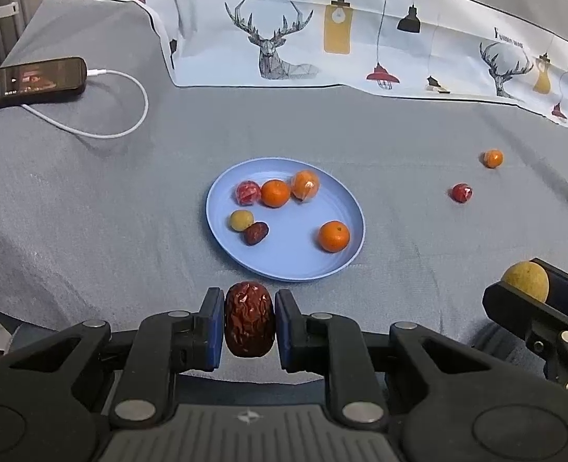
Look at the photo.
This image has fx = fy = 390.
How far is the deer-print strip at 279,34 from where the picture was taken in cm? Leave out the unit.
73.3
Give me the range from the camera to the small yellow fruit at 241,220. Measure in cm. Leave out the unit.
45.1
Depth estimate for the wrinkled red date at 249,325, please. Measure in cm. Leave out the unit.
12.9
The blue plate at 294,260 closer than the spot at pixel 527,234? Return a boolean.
true
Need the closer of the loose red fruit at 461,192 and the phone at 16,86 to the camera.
phone
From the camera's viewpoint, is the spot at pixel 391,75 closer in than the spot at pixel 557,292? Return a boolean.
false
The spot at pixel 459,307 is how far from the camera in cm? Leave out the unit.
44.6
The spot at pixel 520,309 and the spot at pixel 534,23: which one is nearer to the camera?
spot at pixel 520,309
